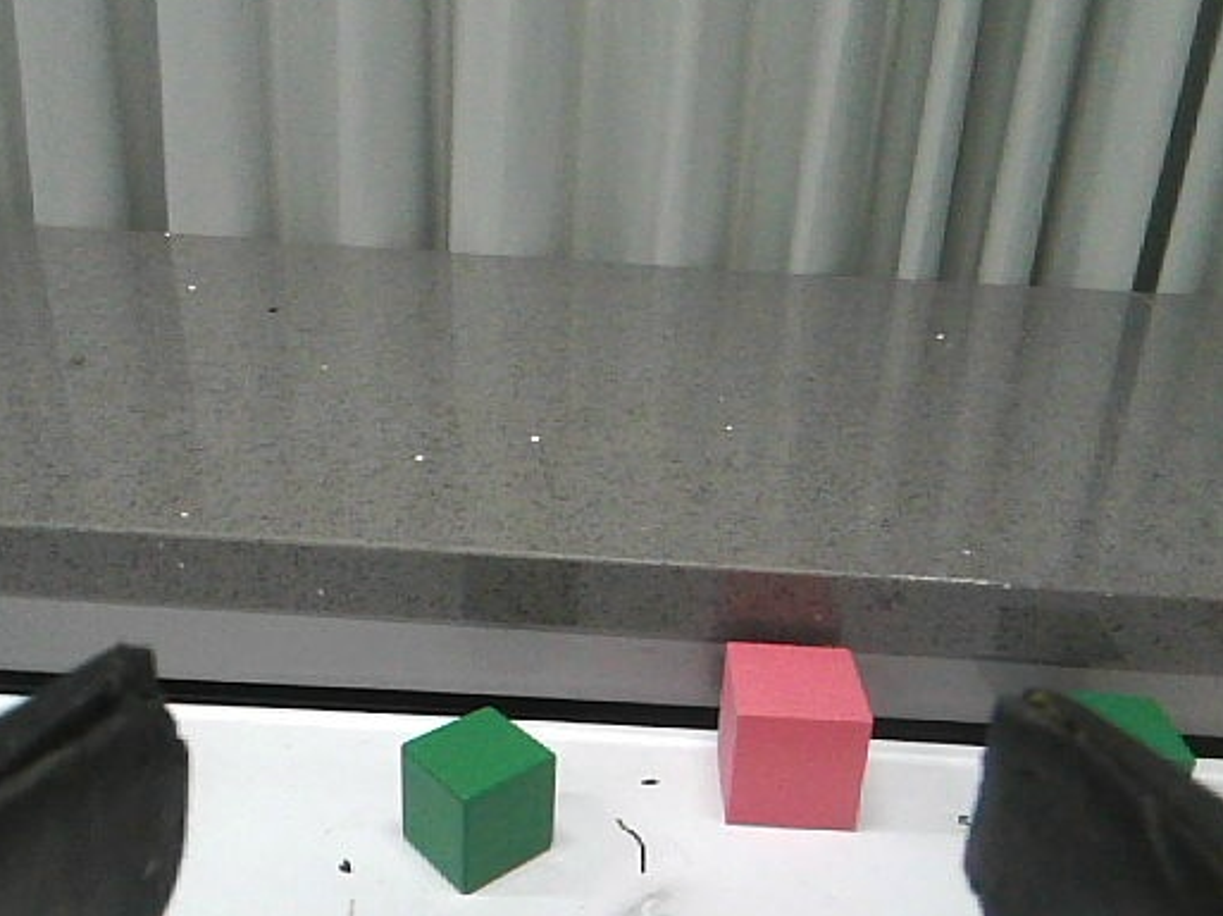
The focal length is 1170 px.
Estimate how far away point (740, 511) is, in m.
0.620
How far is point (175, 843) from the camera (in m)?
0.100
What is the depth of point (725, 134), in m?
1.121
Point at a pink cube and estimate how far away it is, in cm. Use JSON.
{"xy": [795, 733], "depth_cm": 51.2}
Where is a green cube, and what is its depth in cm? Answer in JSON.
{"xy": [477, 795], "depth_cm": 46.9}
